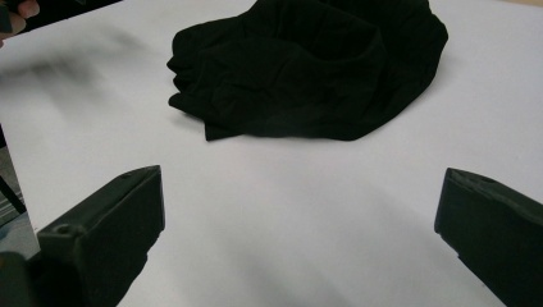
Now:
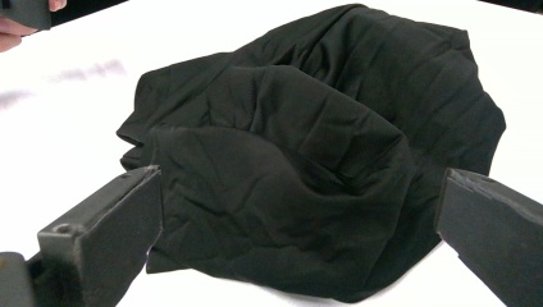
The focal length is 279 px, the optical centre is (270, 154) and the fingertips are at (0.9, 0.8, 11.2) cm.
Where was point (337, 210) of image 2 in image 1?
[338, 68]
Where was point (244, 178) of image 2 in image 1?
[274, 64]
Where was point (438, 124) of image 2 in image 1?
[404, 36]
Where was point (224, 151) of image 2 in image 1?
[259, 50]
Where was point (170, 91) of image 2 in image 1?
[204, 38]
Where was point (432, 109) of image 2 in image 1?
[398, 24]
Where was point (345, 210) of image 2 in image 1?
[343, 68]
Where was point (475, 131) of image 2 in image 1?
[427, 34]
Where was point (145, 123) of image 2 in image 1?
[187, 56]
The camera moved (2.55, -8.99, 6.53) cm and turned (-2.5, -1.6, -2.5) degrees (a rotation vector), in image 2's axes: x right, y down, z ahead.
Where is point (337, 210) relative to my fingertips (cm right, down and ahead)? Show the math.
In image 1: (338, 68)
Lens distortion: small
With the camera's turn undone = (338, 68) rotated by (2.5, 1.6, 2.5) degrees = (351, 57)
Shift in y = 57 - 210 = -153 px
Pixels from centre = 57 - 154 = -97 px
Depth = (focal length × move down - pixels from centre × move ahead) / shift = (279 × (-8.99) - (-97) × 6.53) / (-153) = (-2508.21 - (-633.41)) / (-153) = -1874.8 / (-153) = 12.3 cm
Right of the camera = (x - centre x) × depth / focal length = (337 - 270) × 12.3 / 279 = 3.0 cm
Down from the camera = (y - centre y) × depth / focal length = (210 - 154) × 12.3 / 279 = 2.5 cm
From the fingertips = (right, down, depth) - fingertips = (3.0, 2.5, 12.3) - (0.9, 0.8, 11.2) = (2.1, 1.7, 1.1) cm
Is that point where the fingertips would close? no
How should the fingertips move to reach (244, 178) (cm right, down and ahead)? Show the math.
In image 1: (274, 64)
Lens distortion: small
With the camera's turn undone = (274, 64) rotated by (2.5, 1.6, 2.5) degrees = (286, 51)
Shift in y = 51 - 178 = -127 px
Pixels from centre = 51 - 154 = -103 px
Depth = (focal length × move down - pixels from centre × move ahead) / shift = (279 × (-8.99) - (-103) × 6.53) / (-127) = (-2508.21 - (-672.59)) / (-127) = -1835.62 / (-127) = 14.5 cm
Right of the camera = (x - centre x) × depth / focal length = (244 - 270) × 14.5 / 279 = -1.4 cm
Down from the camera = (y - centre y) × depth / focal length = (178 - 154) × 14.5 / 279 = 1.2 cm
From the fingertips = (right, down, depth) - fingertips = (-1.4, 1.2, 14.5) - (0.9, 0.8, 11.2) = (-2.3, 0.4, 3.3) cm
Is that point where the fingertips would close? no
